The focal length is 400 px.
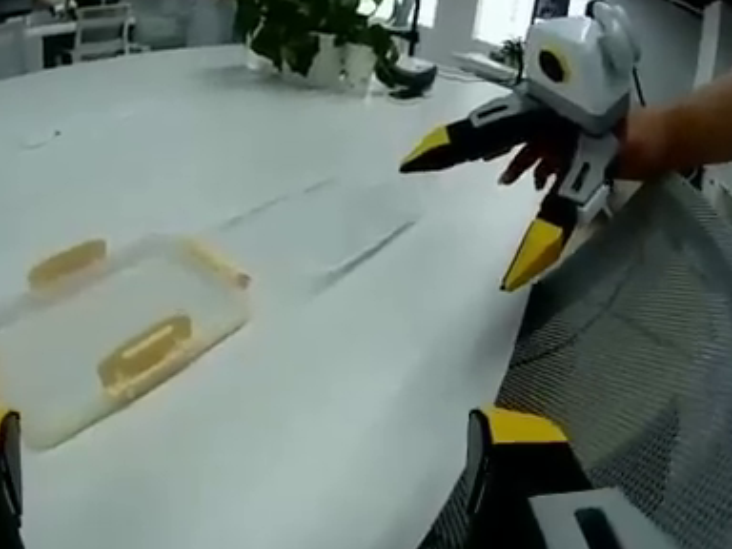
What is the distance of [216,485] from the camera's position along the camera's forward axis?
0.521 feet

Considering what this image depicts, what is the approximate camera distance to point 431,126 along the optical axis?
0.719 meters

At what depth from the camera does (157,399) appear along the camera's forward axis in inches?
7.22

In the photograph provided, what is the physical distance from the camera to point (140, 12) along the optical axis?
202.5 centimetres

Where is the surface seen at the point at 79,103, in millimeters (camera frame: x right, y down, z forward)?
(-481, -291, 517)

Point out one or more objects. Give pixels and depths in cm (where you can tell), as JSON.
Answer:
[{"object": "potted plant", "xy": [319, 23], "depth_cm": 70.0}, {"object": "white table", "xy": [290, 395], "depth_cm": 21.1}, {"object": "clear plastic food container", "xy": [103, 338]}, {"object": "grey mesh chair", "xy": [671, 357]}]

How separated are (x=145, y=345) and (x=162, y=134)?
15.24 inches

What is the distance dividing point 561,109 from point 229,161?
0.348 metres

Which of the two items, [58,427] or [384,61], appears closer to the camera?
[58,427]

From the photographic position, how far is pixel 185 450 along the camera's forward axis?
0.167m

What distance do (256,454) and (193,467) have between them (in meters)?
0.031

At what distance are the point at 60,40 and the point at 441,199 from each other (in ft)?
10.296

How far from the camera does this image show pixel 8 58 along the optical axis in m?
0.811

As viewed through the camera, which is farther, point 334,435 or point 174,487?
point 334,435

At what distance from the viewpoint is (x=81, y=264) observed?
219mm

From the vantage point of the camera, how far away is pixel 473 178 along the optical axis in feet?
1.767

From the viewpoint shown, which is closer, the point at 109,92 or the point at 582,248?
the point at 582,248

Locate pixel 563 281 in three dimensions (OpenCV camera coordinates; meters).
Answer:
(0.188, 0.011, 0.349)
